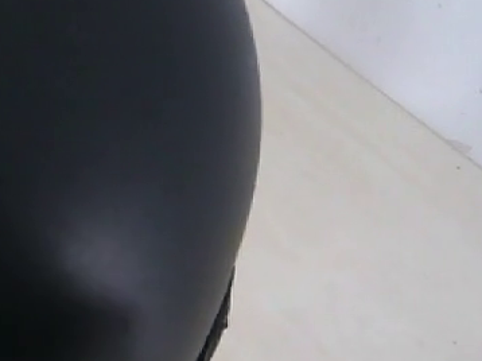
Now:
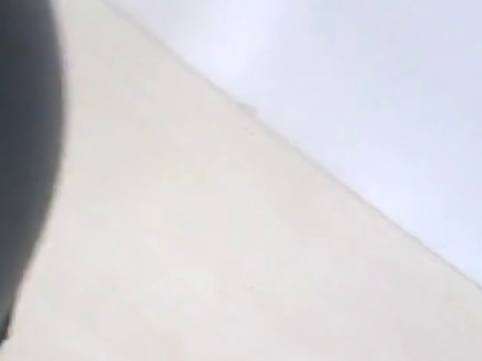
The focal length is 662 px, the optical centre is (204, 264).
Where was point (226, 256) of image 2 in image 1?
[443, 305]
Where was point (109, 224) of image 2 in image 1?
[317, 258]
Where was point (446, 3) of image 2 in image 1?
out of view
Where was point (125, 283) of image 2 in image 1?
[328, 322]
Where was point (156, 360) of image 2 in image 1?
out of view
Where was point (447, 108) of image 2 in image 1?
out of view
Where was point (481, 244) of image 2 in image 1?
out of view
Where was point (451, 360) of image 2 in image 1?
out of view
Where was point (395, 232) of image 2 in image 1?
out of view
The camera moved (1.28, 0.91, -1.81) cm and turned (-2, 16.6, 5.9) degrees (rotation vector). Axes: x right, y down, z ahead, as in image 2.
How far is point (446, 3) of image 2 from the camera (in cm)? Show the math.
In image 1: out of view, so can't triangulate
Depth by eye ≈ 46.1 cm
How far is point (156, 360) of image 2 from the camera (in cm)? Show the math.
In image 1: out of view, so can't triangulate
Depth by eye ≈ 53.0 cm
